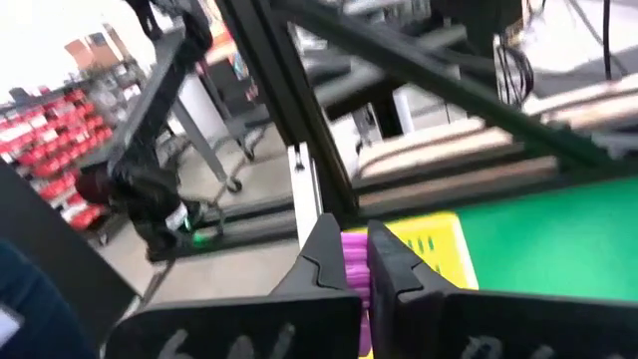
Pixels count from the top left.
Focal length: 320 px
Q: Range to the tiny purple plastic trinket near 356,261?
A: Roughly 3.6 inches.
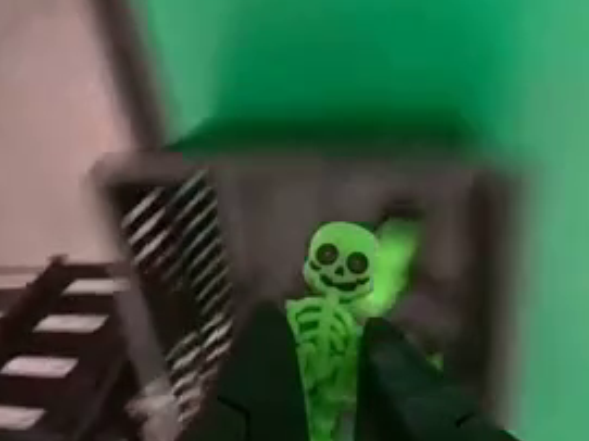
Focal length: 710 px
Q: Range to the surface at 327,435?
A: Roughly 3.8 inches.
